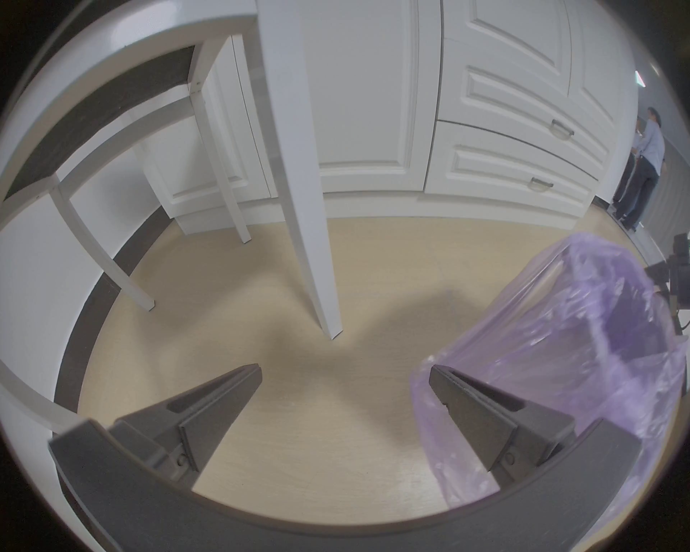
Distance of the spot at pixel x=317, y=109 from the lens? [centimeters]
Roughly 29.8 centimeters.
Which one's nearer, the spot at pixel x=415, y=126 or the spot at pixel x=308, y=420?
The spot at pixel x=308, y=420.
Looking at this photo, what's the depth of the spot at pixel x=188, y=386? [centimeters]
Roughly 24.0 centimeters.
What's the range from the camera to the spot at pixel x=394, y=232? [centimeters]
Roughly 47.1 centimeters.
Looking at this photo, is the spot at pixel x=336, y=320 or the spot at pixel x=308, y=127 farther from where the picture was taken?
The spot at pixel x=336, y=320.
